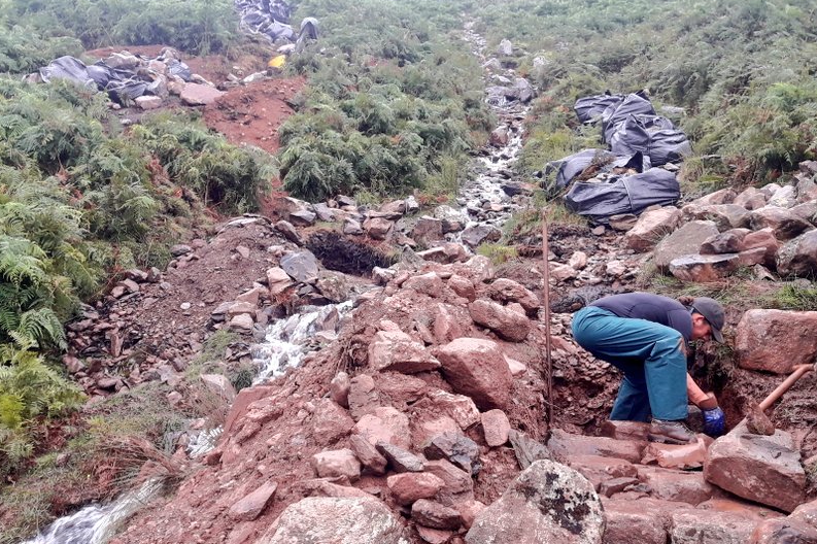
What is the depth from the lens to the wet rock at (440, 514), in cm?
212.9
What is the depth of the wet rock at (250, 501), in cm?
246.9
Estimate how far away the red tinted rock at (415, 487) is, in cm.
225.8
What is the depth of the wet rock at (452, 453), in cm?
254.9
